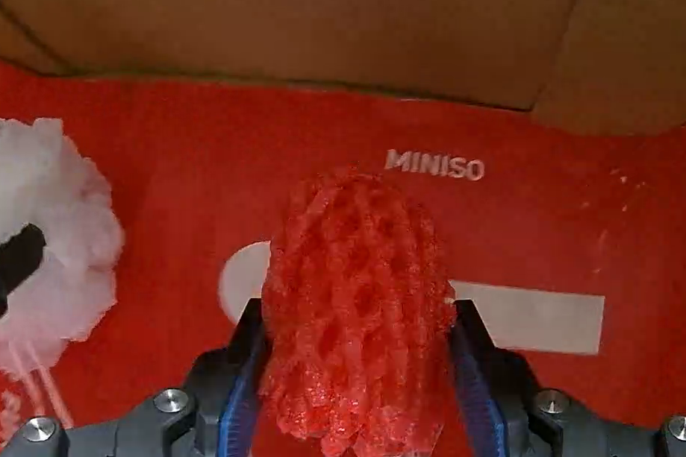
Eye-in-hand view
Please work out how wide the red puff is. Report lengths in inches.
1.7 inches
